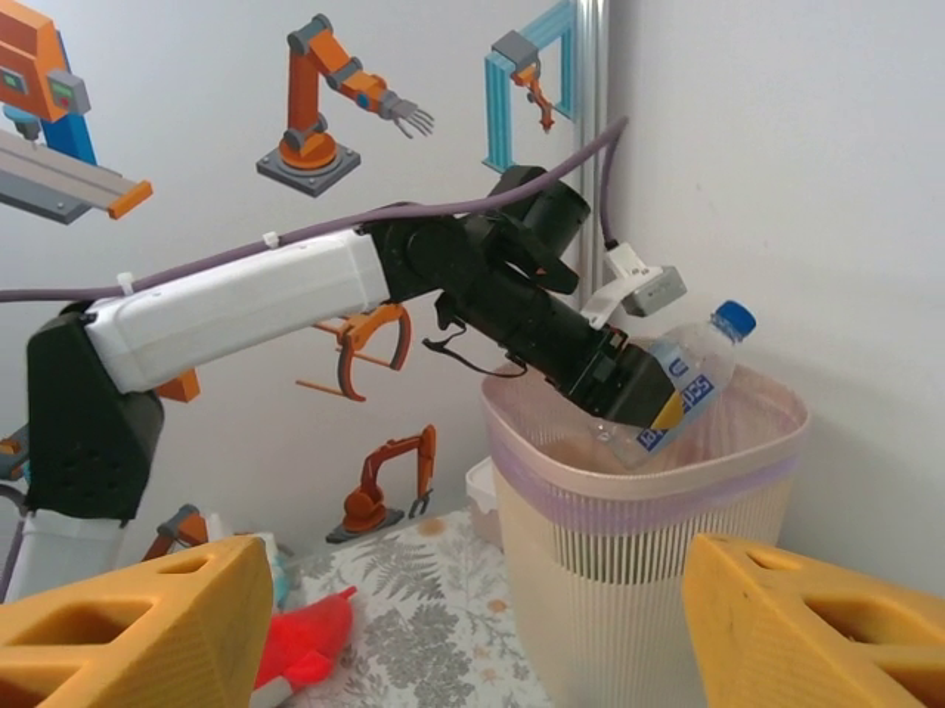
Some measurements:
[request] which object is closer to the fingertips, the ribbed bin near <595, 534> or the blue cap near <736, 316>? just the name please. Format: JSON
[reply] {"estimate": "ribbed bin"}
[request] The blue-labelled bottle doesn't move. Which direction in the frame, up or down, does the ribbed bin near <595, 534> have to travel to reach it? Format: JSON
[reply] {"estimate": "up"}
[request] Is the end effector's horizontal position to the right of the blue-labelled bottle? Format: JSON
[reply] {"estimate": false}
